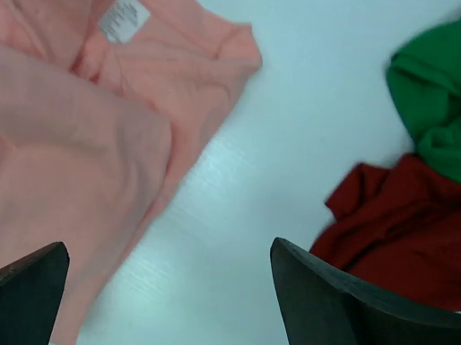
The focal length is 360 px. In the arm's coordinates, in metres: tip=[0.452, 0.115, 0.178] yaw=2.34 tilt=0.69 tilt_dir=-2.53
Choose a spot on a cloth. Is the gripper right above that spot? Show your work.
Cloth: at (397, 237)
Going straight down, the gripper lands at: (155, 196)
Gap right in the image ~ 0.198 m
Gap up in the image ~ -0.040 m
Image right, in the arm's axes = (cos(yaw), sin(yaw)) = (cos(2.34), sin(2.34)) = (-0.696, 0.718)
Image up, in the arm's axes = (-sin(yaw), cos(yaw)) = (-0.718, -0.696)
Move = gap right * image right + gap up * image up = 0.198 * (-0.696, 0.718) + (-0.040) * (-0.718, -0.696) = (-0.109, 0.170) m
Goal = tip + move = (0.452, 0.115) + (-0.109, 0.170) = (0.343, 0.285) m
Distance to move = sqrt((-0.109)**2 + 0.170**2) = 0.202 m
Lined up (within 0.02 m)? 0.202 >= 0.02, so no
